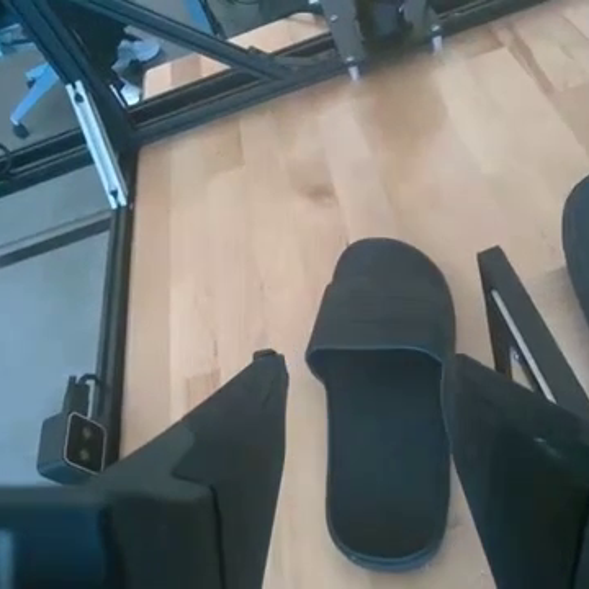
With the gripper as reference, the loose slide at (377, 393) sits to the right.
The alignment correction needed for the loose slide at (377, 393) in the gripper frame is 1.2 in right and 5.8 in down.
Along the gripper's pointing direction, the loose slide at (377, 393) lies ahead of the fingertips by 9.5 in.
